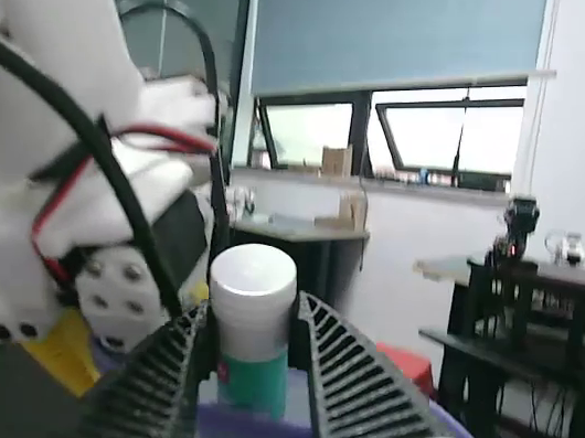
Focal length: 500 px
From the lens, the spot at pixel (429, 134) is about 235.2 centimetres away.
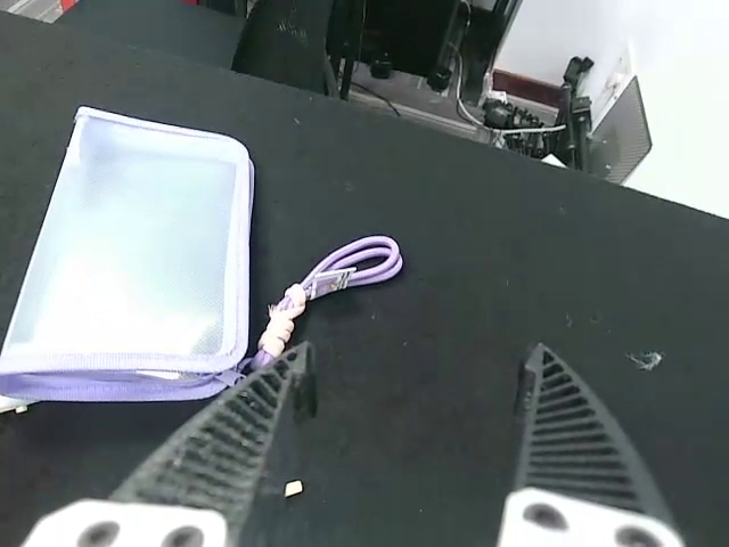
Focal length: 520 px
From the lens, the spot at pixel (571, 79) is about 177.3 centimetres away.
